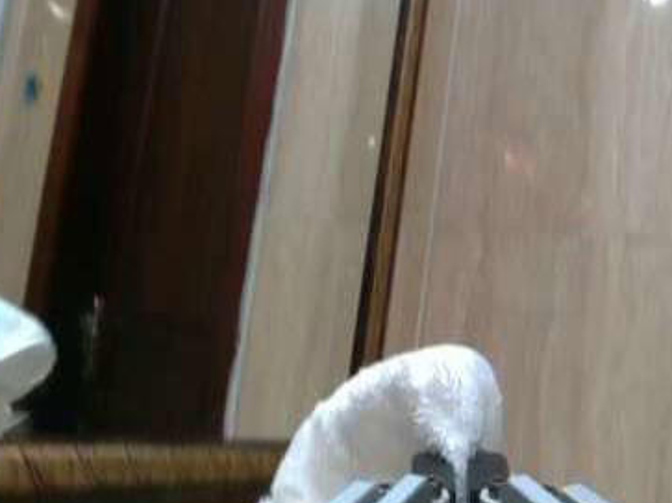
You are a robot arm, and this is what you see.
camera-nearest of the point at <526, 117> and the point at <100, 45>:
the point at <526, 117>
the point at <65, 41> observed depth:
142.0 cm
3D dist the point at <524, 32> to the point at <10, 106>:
113.0 cm
